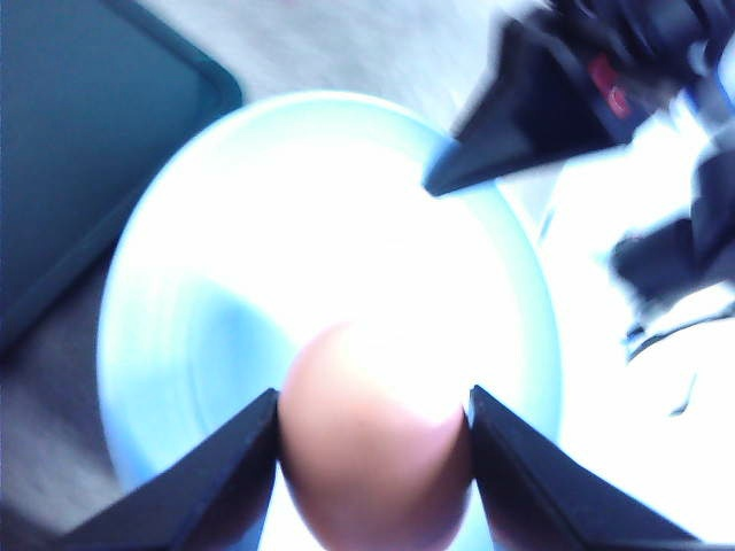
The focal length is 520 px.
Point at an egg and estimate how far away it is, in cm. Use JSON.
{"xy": [376, 458], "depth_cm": 9.9}
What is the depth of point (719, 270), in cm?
34.8
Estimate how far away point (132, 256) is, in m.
0.166
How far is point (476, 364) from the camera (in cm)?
24.6
